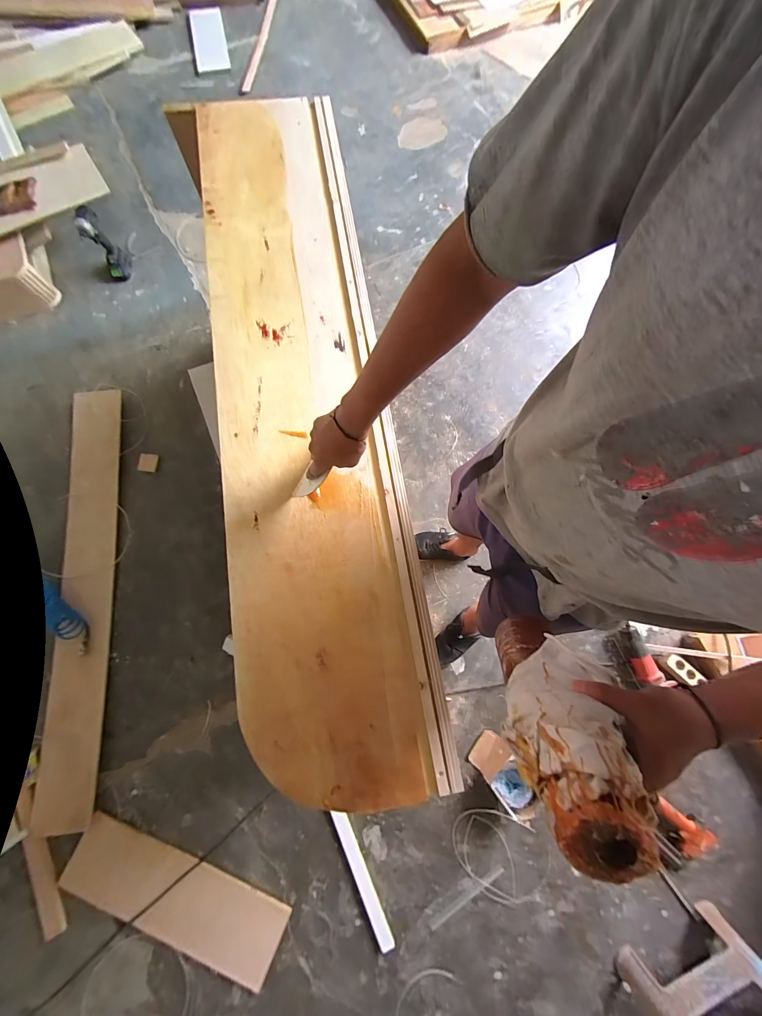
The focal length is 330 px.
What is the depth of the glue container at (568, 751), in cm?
35.8
